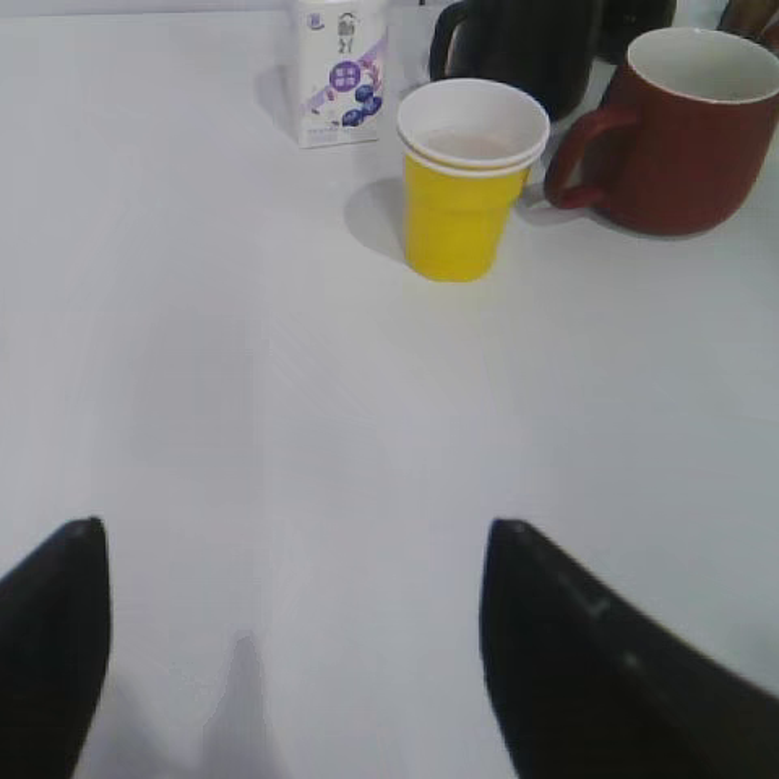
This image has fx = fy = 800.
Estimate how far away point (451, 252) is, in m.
0.406
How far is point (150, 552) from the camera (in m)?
0.320
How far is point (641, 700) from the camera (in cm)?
7.3
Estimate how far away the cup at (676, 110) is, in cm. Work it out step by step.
Actual size ≈ 11.2 cm
Edge pixels: (632, 229), (706, 32)
Size in the image = sqrt((706 - 632)^2 + (229 - 32)^2) = 210 px
Distance = focal length * actual size / size in the image = 800 * 11.2 / 210 = 42.7 cm
